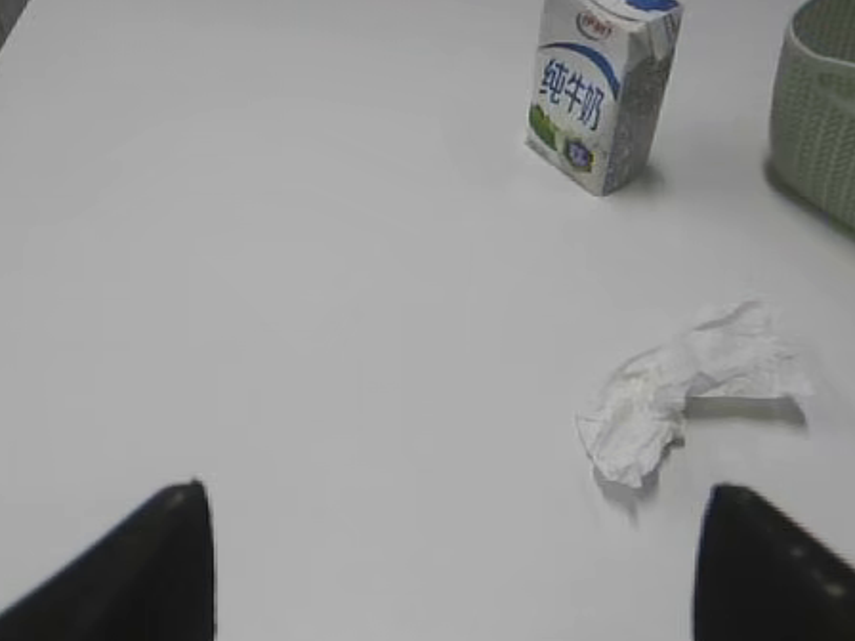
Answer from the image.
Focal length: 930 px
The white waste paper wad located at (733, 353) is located 339 millimetres from the end effector's fingertips.
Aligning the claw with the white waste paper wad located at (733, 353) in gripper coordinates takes 132 millimetres to the right and 99 millimetres down.
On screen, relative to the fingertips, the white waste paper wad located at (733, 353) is higher.
